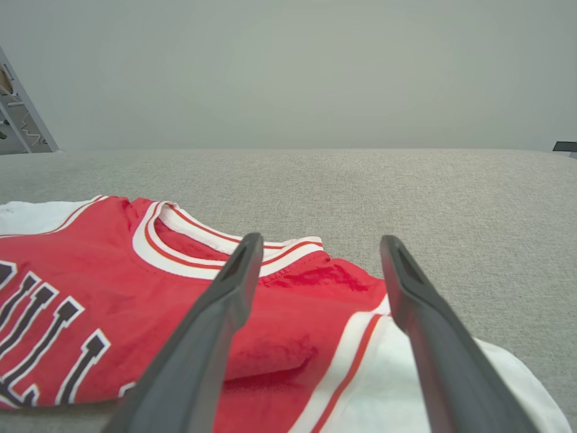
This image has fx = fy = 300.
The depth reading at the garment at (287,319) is 0.148 m.
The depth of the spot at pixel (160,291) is 0.190 m.
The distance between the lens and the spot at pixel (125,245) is 0.238 m.
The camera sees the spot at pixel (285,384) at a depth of 0.146 m.
